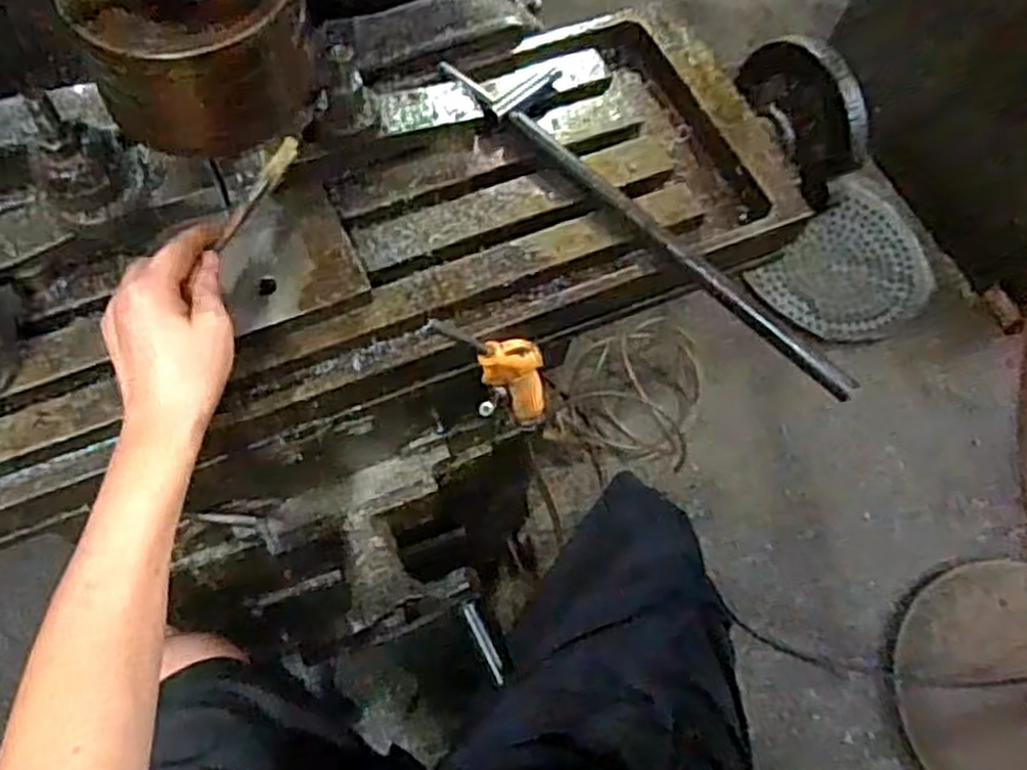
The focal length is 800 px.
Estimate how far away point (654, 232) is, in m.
0.564
